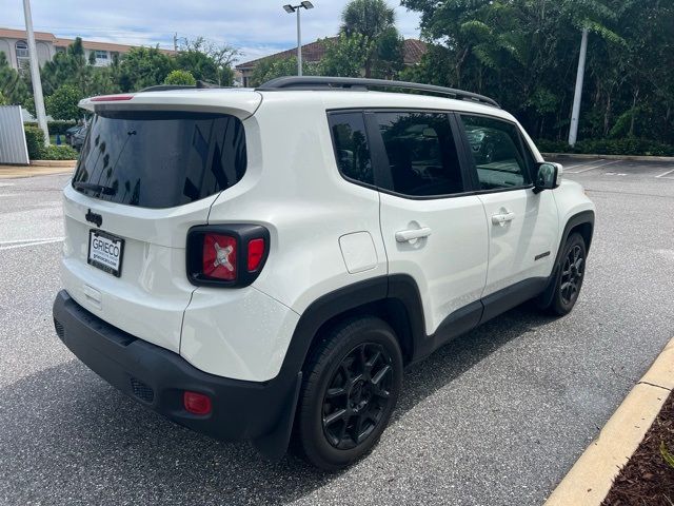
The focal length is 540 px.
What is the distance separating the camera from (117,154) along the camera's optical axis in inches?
97.6

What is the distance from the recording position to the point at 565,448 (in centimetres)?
279

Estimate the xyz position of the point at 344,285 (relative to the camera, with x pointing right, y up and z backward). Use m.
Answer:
(0.03, -0.14, -2.33)

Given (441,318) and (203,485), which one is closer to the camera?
(203,485)

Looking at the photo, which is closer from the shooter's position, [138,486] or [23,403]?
[138,486]

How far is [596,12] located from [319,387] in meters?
22.0

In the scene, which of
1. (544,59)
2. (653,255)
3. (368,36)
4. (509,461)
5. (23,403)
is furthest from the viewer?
(368,36)

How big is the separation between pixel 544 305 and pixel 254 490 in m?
2.83

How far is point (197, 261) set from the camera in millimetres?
2127

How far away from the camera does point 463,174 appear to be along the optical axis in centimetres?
319

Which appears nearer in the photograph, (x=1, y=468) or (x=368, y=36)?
(x=1, y=468)

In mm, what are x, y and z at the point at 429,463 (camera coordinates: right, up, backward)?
(451, -1029, -2664)

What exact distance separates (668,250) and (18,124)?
18.4m

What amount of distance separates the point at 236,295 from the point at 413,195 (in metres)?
1.14

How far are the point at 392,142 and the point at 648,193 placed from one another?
12144 mm

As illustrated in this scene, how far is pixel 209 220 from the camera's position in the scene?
2092 millimetres

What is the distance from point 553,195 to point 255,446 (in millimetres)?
2861

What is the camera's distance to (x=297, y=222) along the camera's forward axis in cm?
220

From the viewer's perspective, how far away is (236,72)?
66125mm

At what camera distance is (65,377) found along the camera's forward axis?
11.4 feet

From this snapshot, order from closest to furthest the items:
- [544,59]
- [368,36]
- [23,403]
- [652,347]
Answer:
[23,403]
[652,347]
[544,59]
[368,36]

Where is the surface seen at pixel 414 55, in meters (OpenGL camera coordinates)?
(5.95, 15.19, -41.84)

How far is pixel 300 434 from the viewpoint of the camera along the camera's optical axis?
237 centimetres
